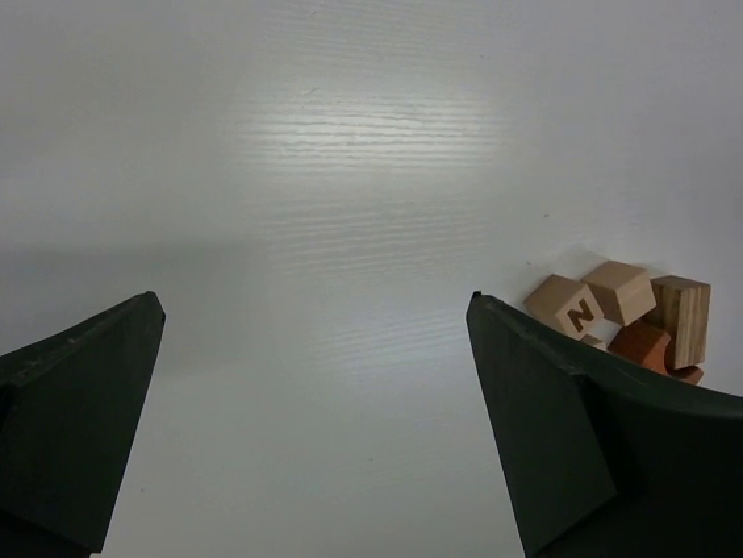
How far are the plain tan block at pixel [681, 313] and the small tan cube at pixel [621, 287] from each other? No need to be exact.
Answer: 6 centimetres
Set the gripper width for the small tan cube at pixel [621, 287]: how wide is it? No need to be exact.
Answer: 4 centimetres
